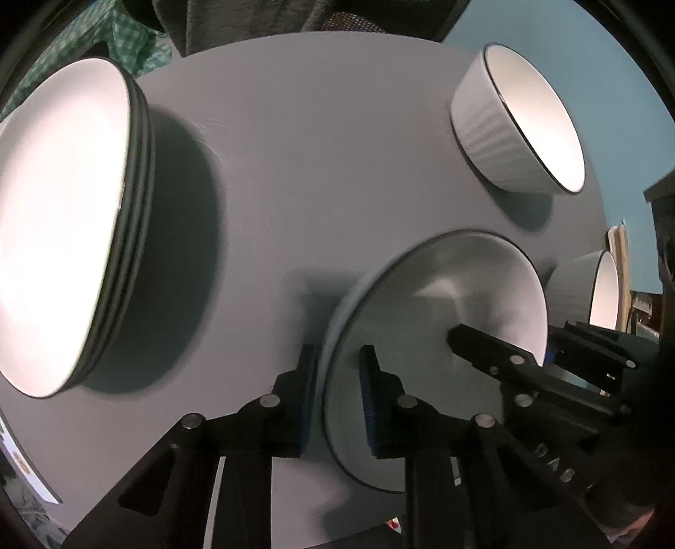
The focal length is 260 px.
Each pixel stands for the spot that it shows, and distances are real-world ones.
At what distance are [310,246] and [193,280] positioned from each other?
0.06 metres

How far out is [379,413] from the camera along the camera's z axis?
7.0 cm

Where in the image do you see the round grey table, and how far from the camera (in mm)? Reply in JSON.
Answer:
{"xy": [317, 169], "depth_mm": 128}

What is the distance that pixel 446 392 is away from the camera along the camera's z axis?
0.462 feet

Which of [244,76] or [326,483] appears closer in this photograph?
[244,76]

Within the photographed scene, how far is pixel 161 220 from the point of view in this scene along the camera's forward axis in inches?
4.31

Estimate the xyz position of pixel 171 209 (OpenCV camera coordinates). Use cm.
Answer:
(-8.5, -3.9, 11.0)

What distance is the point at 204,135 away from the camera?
11.1 centimetres

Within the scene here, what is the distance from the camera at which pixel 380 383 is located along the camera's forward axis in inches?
3.31

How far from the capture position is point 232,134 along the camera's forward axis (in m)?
0.12

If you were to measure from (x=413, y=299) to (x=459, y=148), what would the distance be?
0.12 meters

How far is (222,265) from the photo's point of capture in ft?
0.39

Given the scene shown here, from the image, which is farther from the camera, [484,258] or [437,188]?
[437,188]

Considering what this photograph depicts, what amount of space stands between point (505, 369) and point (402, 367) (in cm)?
5.8

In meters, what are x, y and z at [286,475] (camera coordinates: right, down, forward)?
(-0.032, 0.123, 0.133)

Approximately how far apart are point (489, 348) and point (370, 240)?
8.3cm

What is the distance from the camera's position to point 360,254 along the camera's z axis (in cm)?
13.7
